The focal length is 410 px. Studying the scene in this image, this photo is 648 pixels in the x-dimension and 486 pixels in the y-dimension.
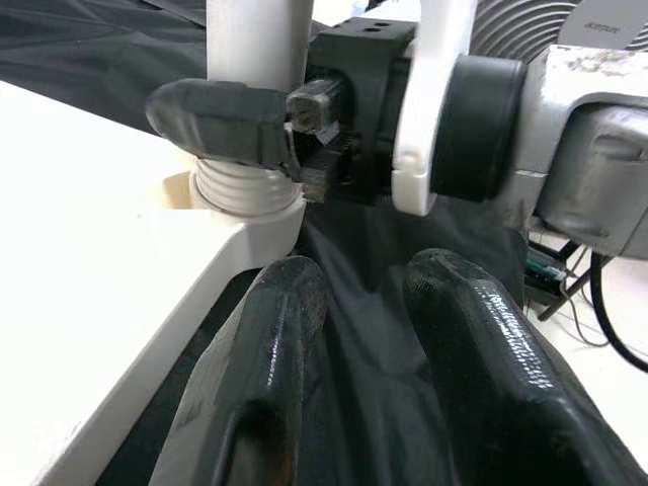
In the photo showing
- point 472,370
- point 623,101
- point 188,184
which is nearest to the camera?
point 472,370

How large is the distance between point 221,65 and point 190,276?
0.085 m

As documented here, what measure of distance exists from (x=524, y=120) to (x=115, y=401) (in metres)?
0.153

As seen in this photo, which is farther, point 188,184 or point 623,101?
point 188,184

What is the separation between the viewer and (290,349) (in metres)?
0.065

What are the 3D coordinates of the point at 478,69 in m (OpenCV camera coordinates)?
(0.041, -0.047, 0.112)

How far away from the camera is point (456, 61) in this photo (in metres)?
0.112

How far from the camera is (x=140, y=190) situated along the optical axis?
8.10 inches

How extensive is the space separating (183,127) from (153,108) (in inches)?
0.59

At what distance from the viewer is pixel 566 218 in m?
0.113

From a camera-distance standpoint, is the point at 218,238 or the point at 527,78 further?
the point at 218,238

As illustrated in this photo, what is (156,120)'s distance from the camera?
14.8 centimetres

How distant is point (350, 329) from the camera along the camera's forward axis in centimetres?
22.7

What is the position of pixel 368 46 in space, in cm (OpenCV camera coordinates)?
(1.1, -5.6, 11.6)

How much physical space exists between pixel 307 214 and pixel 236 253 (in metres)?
0.088

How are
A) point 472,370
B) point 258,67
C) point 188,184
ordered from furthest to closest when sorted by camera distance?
point 188,184 → point 258,67 → point 472,370

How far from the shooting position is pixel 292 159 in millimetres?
126

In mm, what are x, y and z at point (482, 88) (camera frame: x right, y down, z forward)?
(41, -41, 110)

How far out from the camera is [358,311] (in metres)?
0.238

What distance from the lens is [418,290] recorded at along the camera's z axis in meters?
0.090

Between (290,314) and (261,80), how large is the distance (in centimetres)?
10.4

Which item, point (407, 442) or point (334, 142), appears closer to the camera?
point (334, 142)

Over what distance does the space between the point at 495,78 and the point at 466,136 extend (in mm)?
17
